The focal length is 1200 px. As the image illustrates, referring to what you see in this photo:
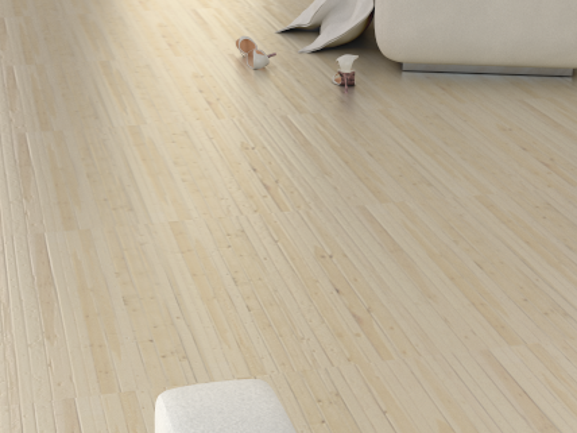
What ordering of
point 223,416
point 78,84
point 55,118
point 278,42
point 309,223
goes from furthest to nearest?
point 278,42 > point 78,84 > point 55,118 > point 309,223 > point 223,416

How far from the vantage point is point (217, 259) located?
3.05m

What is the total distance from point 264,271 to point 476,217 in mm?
695

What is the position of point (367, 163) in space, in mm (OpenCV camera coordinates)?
(247, -163, 3756)

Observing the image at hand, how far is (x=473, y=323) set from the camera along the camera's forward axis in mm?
2729

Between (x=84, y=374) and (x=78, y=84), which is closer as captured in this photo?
(x=84, y=374)

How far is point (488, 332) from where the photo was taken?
269 centimetres

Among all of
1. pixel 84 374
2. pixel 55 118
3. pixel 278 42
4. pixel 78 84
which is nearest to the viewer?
pixel 84 374

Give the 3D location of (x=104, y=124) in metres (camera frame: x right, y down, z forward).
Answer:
(-0.63, -0.31, 4.11)

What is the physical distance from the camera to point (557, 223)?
3304mm

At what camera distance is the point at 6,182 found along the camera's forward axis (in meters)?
3.57

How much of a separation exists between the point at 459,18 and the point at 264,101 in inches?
32.8

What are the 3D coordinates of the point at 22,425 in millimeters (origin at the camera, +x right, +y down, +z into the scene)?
(-517, 406, 2306)

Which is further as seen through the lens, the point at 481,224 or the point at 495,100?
the point at 495,100

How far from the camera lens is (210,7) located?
5.88 metres

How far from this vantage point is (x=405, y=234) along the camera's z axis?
127 inches

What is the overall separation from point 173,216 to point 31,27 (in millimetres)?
2429

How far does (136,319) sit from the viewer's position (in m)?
2.74

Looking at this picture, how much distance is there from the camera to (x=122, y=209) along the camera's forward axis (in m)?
3.37

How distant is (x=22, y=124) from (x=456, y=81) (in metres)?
1.67

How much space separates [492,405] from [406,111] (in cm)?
204

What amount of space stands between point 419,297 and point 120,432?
0.88 metres
